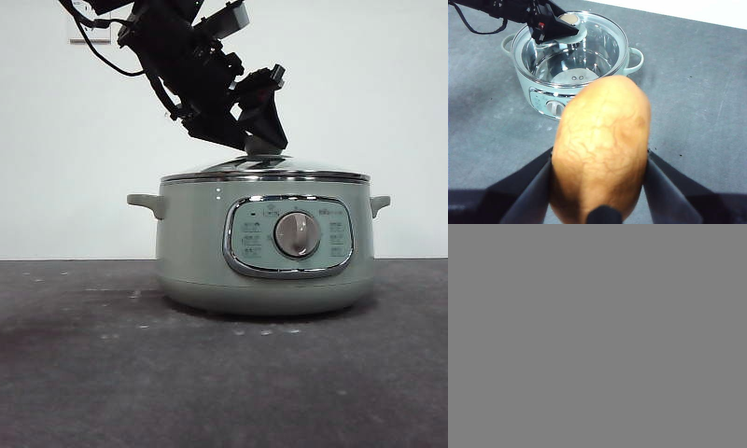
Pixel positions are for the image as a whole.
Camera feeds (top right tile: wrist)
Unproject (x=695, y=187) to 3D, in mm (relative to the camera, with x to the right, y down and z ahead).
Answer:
(39, 31, 87)

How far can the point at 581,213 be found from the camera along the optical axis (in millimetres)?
90

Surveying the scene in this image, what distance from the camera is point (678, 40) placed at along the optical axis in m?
0.67

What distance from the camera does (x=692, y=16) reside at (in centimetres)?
73.2

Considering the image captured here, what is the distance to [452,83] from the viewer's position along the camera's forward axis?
54.6 cm

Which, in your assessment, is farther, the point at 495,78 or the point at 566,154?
the point at 495,78

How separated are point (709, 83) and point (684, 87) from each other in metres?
0.07

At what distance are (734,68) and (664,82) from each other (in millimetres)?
215

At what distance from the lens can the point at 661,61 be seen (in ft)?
2.02

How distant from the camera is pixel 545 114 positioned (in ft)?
1.46

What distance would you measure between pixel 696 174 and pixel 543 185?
0.40 meters

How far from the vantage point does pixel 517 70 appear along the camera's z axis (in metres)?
0.41

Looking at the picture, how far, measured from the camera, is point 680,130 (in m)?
0.48

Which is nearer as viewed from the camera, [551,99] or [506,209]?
[506,209]

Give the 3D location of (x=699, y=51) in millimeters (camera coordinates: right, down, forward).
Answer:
(297, -182, 643)

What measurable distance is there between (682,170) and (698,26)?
53.1cm

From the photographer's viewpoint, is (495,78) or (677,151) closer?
(677,151)
